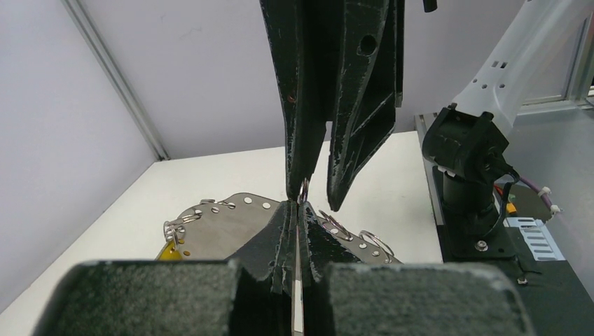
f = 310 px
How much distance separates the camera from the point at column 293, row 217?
4.7 in
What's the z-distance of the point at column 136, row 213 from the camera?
24.7 in
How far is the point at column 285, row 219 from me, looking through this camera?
4.5 in
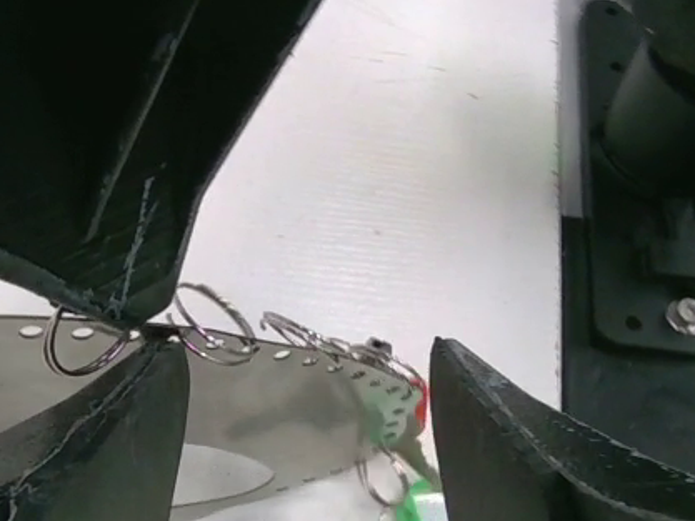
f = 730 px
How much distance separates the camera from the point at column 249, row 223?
12.2 in
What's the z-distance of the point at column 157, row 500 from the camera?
4.8 in
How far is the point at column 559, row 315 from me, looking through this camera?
11.6 in
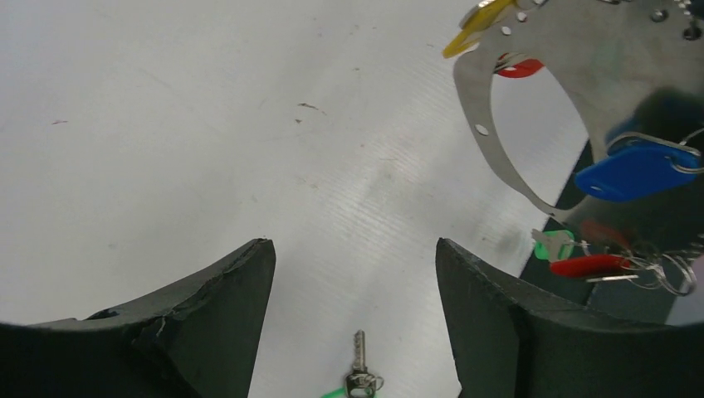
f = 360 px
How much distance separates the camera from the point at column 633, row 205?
6.7 in
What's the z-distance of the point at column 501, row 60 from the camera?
5.6 in
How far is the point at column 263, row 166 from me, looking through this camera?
12.4 in
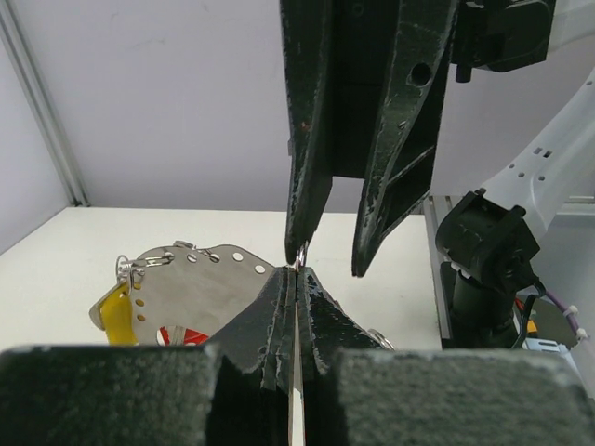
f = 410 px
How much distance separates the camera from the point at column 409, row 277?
21.0 in
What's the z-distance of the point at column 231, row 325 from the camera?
3.6 in
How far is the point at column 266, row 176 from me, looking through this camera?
29.5 in
